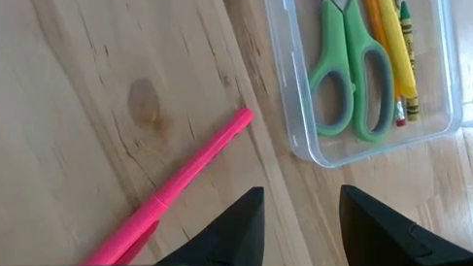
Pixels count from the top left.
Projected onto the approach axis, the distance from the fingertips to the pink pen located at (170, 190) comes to 7 cm.
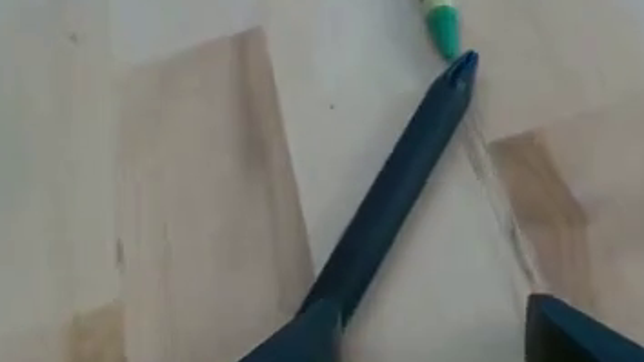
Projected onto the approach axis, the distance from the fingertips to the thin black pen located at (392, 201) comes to 3 cm.
